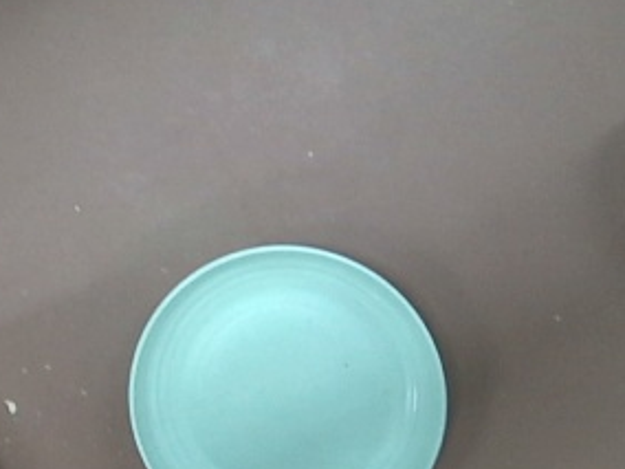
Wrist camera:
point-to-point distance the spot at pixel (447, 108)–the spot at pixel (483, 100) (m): 0.021
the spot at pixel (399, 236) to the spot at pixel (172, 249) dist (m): 0.144
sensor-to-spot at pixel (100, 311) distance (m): 0.554
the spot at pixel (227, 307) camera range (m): 0.541
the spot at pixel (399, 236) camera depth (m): 0.548
